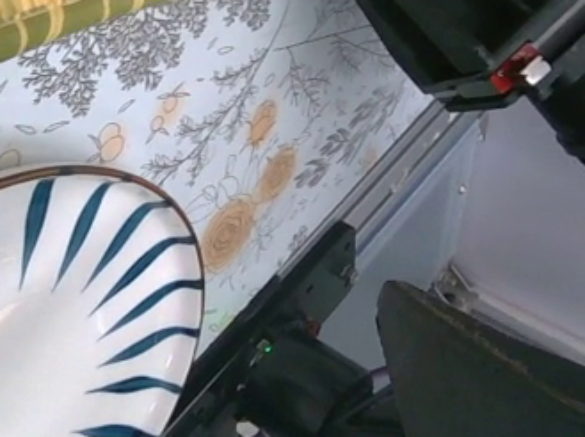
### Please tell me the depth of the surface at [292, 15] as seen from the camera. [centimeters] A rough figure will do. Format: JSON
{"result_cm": 30}

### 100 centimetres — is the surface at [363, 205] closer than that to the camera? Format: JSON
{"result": true}

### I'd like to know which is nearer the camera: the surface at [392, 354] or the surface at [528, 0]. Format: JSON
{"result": "surface at [392, 354]"}

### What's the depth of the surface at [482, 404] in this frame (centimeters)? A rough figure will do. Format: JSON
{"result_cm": 11}

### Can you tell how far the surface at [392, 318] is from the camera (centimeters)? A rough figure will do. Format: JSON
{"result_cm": 15}

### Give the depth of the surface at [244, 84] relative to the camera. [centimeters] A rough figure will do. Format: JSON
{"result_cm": 29}

